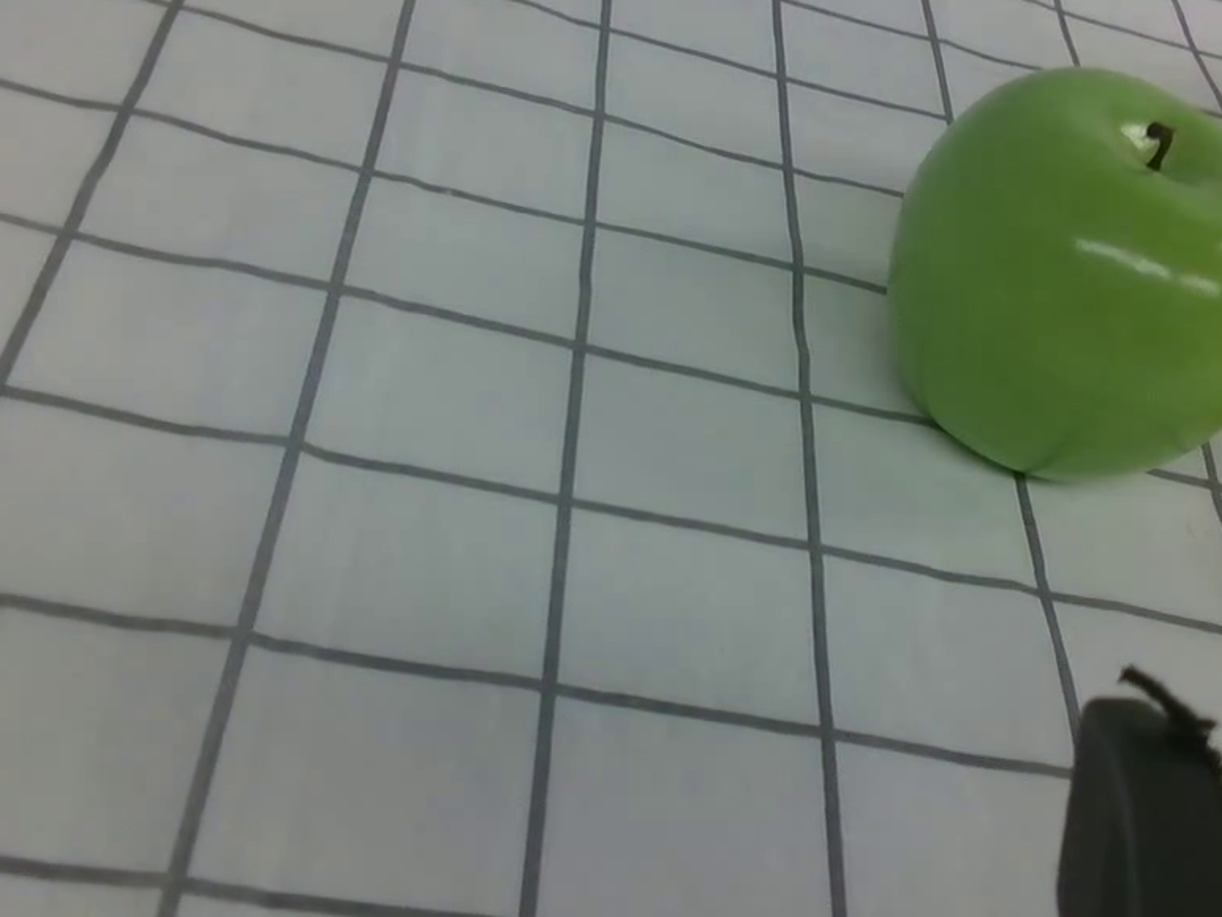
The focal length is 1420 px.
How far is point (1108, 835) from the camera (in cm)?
10.2
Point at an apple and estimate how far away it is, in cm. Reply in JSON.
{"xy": [1096, 264], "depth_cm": 25.3}
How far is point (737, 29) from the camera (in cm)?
38.7
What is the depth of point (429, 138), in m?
0.315
